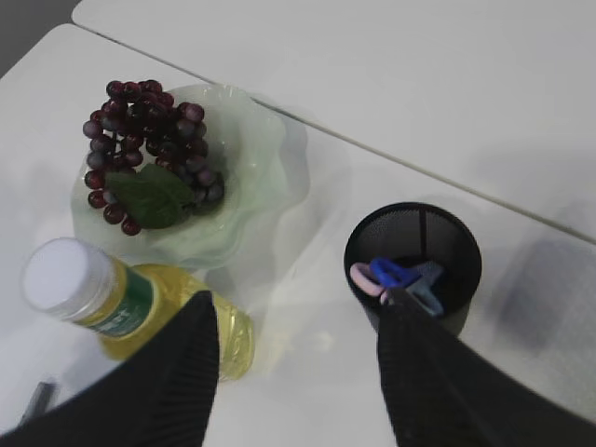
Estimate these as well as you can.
- Measure the sideways offset of the bottle at <73, 283> from the jaws. (Unit: millimeters)
- 104 millimeters left
- How far forward of the tool tip is the bottle at <73, 283>, along the tool axis (millimeters)?
- 87 millimeters
